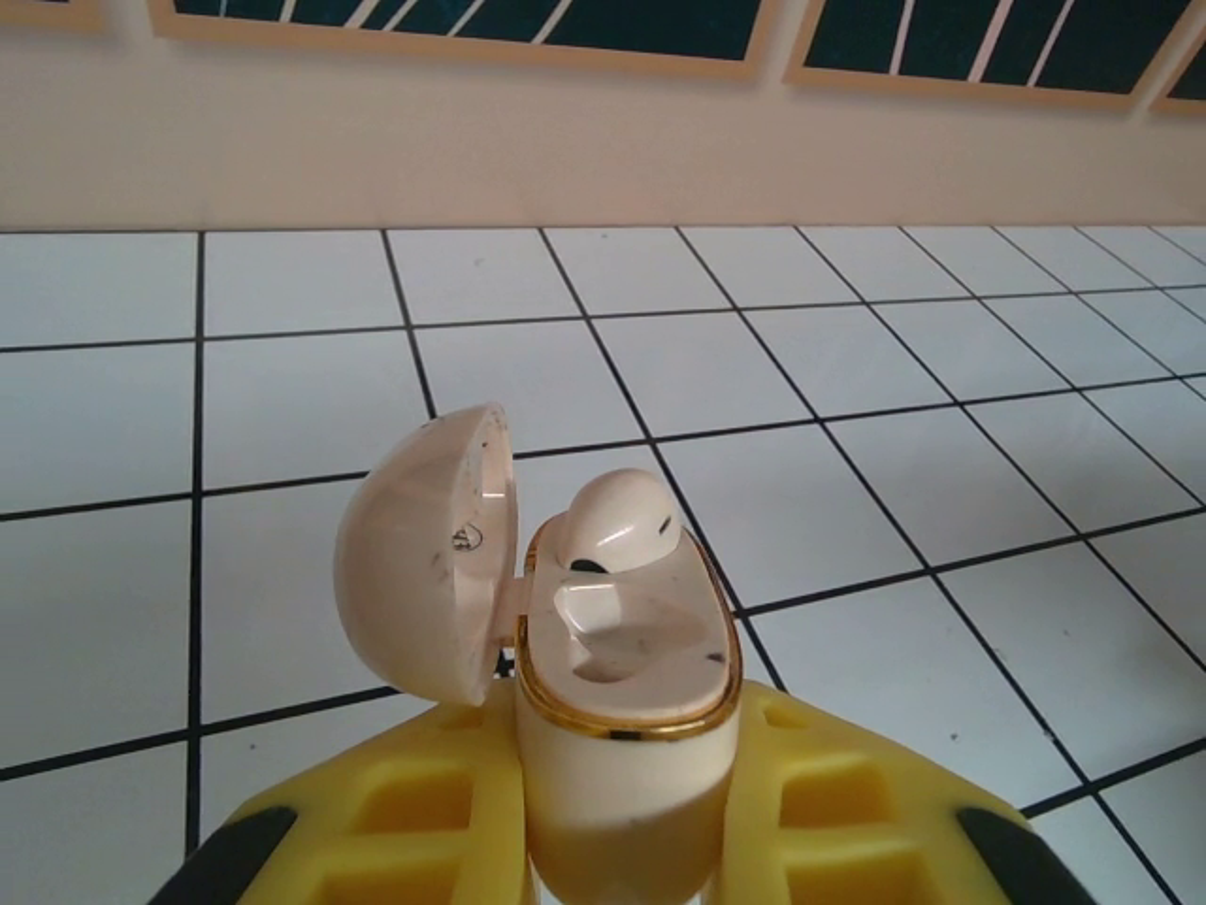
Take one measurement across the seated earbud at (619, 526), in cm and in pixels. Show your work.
Real size ≈ 1.2 cm
Edges: (619, 470), (619, 570)
Size in pixels = 570 - 470 = 100 px
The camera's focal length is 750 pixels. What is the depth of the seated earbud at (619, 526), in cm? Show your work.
Distance from the camera = focal length × real size / size in pixels = 750 × 1.2 / 100 = 9.0 cm
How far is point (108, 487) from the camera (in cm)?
28.9
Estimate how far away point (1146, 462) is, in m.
0.429
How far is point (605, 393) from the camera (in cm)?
38.3
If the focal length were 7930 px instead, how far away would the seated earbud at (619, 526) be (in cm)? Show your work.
Distance from the camera = focal length × real size / size in pixels = 7930 × 1.2 / 100 = 95.2 cm
